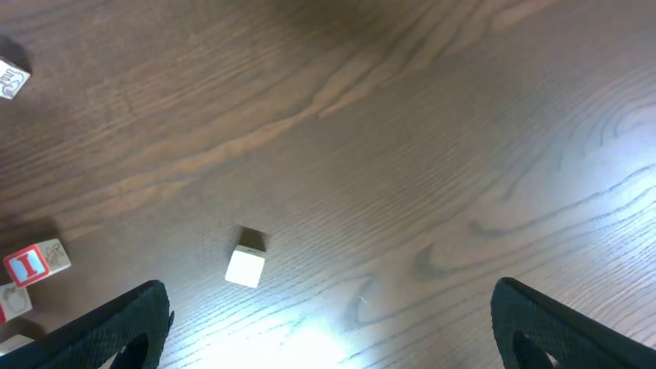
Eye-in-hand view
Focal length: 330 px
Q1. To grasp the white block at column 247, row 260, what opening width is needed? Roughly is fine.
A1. around 32 mm

